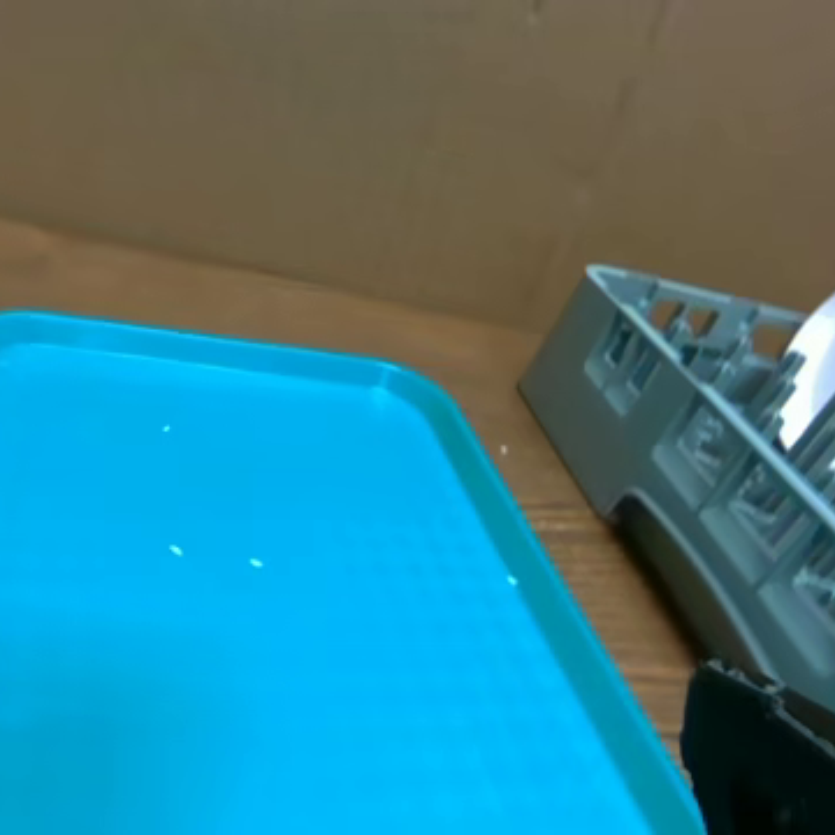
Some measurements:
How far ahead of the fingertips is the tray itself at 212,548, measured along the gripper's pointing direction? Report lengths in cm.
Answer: Roughly 20.9 cm.
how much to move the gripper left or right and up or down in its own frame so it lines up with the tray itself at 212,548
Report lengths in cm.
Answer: 5.3 cm left, 13.0 cm down.
